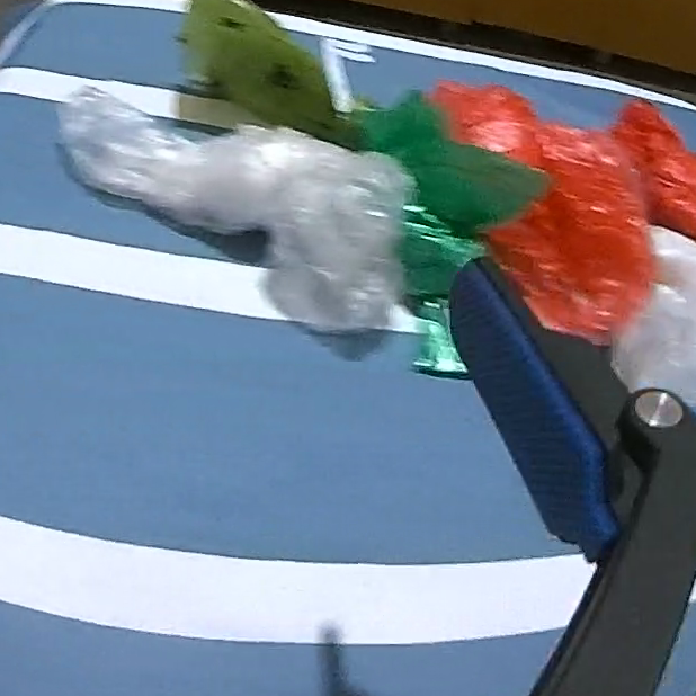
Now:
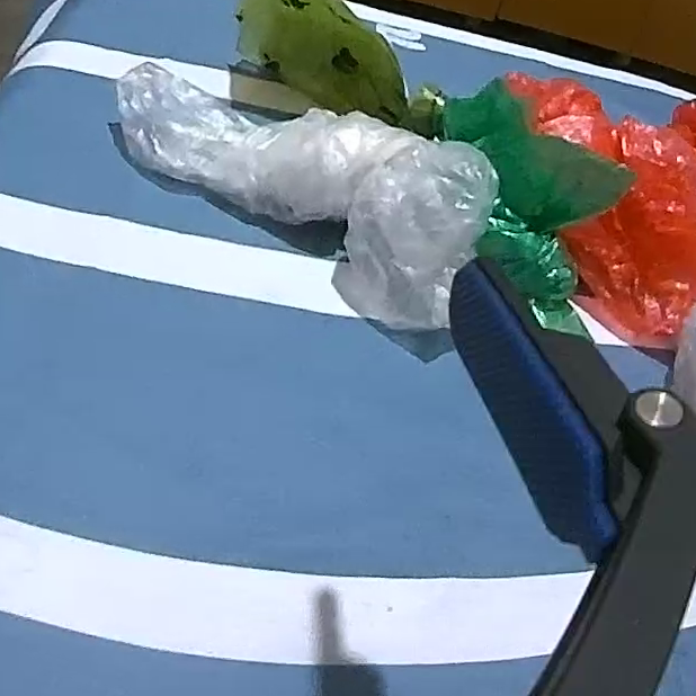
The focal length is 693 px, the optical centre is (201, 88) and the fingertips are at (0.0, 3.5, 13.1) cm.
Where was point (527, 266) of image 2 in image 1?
[450, 269]
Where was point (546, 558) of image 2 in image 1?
[515, 544]
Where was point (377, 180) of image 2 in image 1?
[297, 191]
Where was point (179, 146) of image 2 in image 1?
[117, 165]
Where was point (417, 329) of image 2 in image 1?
[340, 330]
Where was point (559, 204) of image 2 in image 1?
[480, 208]
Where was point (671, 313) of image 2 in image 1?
[603, 310]
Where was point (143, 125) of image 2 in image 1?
[85, 146]
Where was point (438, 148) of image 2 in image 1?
[356, 159]
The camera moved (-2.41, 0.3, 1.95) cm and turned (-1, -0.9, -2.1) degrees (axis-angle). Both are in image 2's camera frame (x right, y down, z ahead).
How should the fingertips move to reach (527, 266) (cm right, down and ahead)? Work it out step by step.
Same point in image 1: (450, 269)
Lens distortion: too large to triangulate
Depth ≈ 23.8 cm
Right of the camera ≈ 12.5 cm
Down from the camera ≈ 6.8 cm
From the fingertips = (right, down, depth) − fingertips = (12.5, 6.8, 23.8) − (0.0, 3.5, 13.1) = (12.5, 3.3, 10.7) cm
Between the fingers? no
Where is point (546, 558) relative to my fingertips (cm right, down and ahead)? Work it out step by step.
Same point in image 1: (515, 544)
Lens distortion: too large to triangulate
Depth ≈ 15.7 cm
Right of the camera ≈ 10.6 cm
Down from the camera ≈ 14.5 cm
From the fingertips = (right, down, depth) − fingertips = (10.6, 14.5, 15.7) − (0.0, 3.5, 13.1) = (10.6, 11.0, 2.6) cm
Between the fingers? no
